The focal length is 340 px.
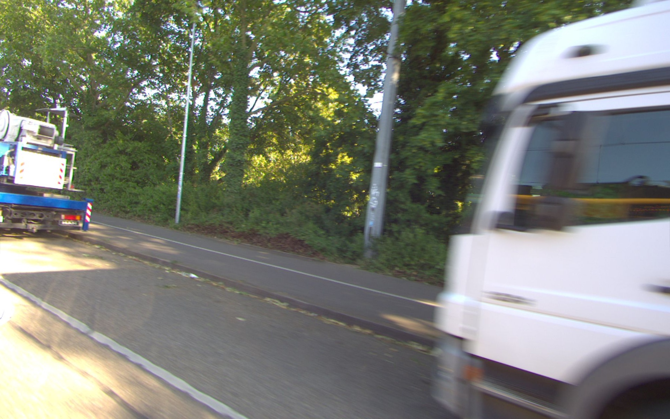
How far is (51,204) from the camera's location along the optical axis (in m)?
8.58

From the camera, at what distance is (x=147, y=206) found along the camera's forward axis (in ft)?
49.0

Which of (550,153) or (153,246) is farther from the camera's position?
(153,246)

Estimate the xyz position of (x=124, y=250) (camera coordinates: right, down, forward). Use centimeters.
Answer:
(-524, 76, 850)

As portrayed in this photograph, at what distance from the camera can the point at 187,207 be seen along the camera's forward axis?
13.8 meters

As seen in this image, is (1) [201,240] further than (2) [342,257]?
Yes

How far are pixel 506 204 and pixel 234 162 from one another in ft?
38.5

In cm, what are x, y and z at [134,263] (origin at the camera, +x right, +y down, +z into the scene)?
(-451, 95, 769)

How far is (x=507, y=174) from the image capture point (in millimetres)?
2237

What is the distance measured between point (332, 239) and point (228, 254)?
298 centimetres

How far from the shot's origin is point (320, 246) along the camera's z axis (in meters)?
9.98

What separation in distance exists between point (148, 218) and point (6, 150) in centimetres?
667

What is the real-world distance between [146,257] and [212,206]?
264 inches

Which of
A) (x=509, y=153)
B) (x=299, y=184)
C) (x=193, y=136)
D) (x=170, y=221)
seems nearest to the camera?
(x=509, y=153)

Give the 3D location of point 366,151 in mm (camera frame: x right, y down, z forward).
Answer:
(860, -1876, 9956)

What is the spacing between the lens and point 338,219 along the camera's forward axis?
526 inches

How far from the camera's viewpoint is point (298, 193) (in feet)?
49.4

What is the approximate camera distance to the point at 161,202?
574 inches

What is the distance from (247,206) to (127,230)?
405 centimetres

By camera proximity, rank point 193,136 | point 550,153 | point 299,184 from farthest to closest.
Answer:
point 193,136 → point 299,184 → point 550,153

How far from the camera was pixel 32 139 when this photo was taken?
8.46m

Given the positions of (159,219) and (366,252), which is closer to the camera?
(366,252)

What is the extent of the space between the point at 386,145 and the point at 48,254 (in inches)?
335
